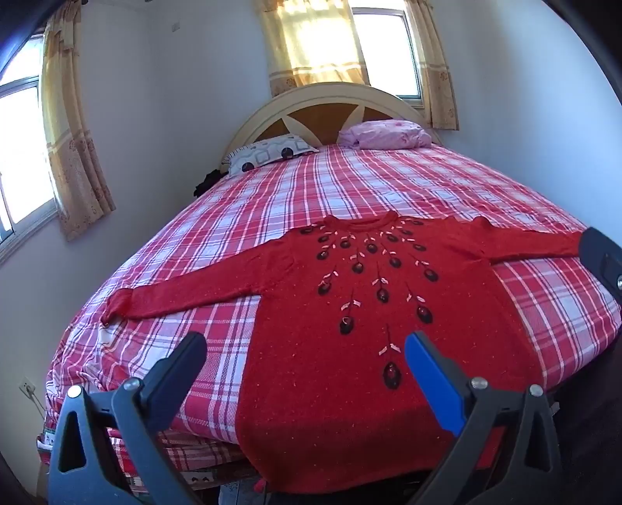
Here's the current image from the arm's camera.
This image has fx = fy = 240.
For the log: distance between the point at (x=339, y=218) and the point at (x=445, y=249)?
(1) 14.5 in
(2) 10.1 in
2
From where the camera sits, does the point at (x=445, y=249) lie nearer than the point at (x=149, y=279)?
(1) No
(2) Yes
2
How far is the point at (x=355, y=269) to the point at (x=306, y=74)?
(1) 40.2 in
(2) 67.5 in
2
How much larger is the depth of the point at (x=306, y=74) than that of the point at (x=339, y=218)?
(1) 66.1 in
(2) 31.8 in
2
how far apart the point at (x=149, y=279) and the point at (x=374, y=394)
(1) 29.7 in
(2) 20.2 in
2
